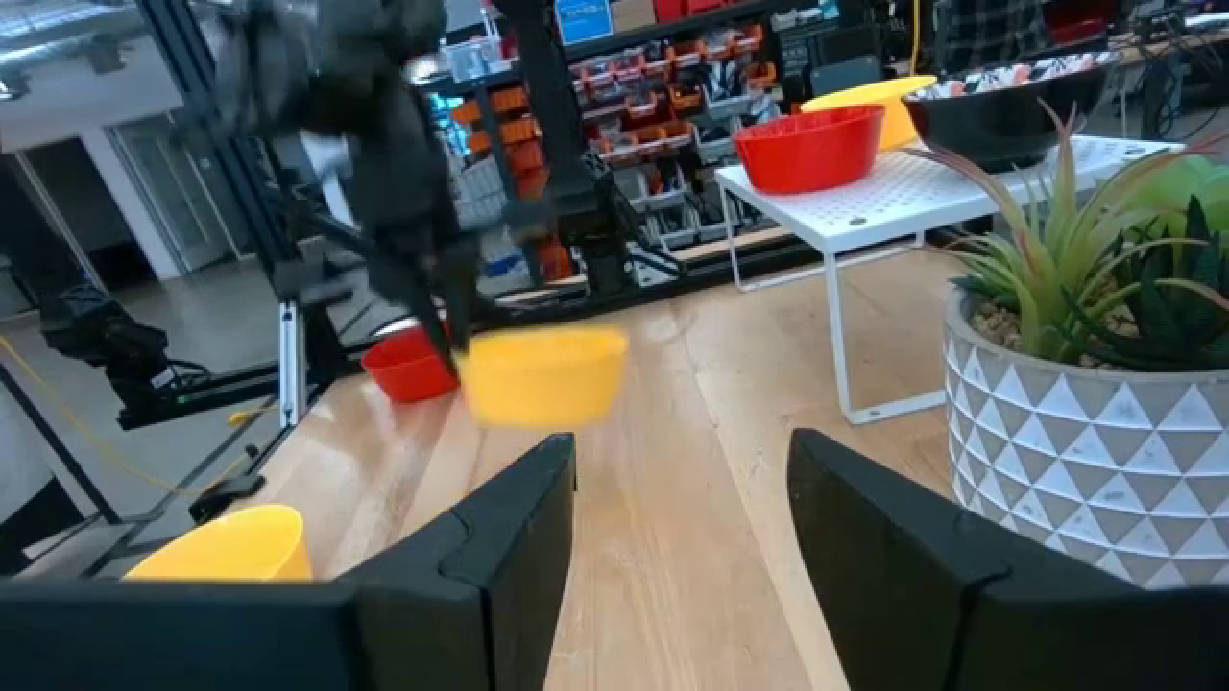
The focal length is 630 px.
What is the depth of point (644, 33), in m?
2.014
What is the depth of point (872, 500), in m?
0.077
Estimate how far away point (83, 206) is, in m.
3.774
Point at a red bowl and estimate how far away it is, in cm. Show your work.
Location: (809, 152)
Edge pixels: (743, 164), (878, 139)
Span in the image = √((878 - 743)² + (164 - 139)²) = 137 px
Physical span ≈ 10.1 cm
Depth = focal length · physical span / span in the image = 630 · 10.1 / 137 = 46.4 cm
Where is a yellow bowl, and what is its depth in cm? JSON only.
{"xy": [244, 548], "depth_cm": 41.4}
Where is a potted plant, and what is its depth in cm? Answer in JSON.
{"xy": [1085, 334], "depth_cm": 22.2}
